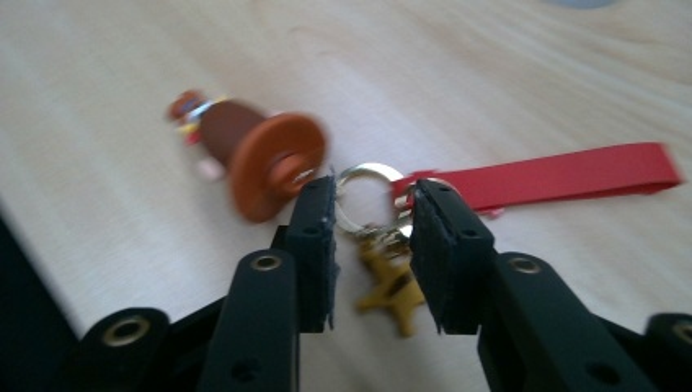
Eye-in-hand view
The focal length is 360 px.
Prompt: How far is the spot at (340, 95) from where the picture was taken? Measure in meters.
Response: about 0.157 meters

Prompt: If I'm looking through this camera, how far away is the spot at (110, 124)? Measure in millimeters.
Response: about 148 millimeters

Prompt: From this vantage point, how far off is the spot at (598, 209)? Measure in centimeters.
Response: about 13.6 centimeters

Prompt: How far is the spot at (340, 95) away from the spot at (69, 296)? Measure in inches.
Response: about 5.0 inches

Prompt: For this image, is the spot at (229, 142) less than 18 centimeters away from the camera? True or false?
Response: true

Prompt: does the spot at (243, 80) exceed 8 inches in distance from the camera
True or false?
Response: false

